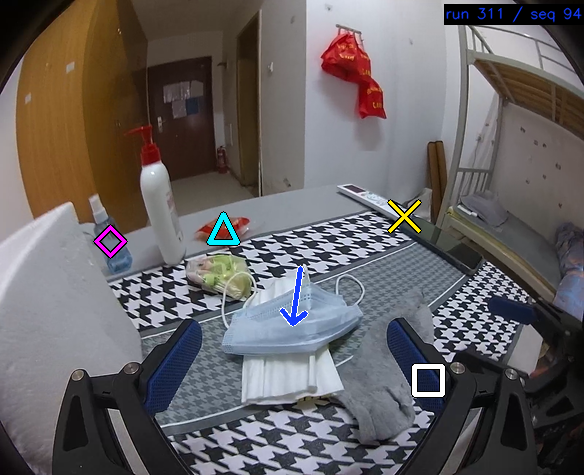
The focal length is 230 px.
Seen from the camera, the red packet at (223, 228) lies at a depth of 34cm.
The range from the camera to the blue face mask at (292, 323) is 16cm.
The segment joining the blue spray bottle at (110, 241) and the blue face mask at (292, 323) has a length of 31cm.
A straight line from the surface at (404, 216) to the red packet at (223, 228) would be 33cm long.
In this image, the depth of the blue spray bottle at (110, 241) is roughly 26cm.
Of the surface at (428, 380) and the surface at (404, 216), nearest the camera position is the surface at (428, 380).
